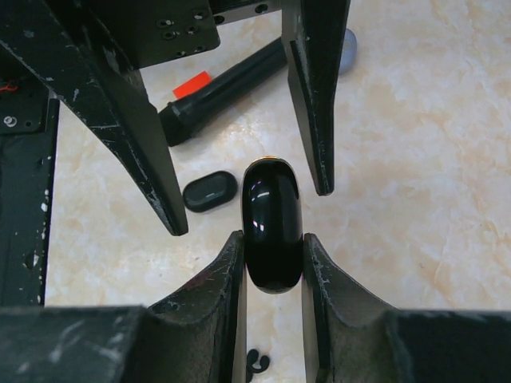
Depth check: which is nearer the camera, the long black marker at pixel (223, 91) or the glossy black charging case at pixel (272, 216)?
It's the glossy black charging case.
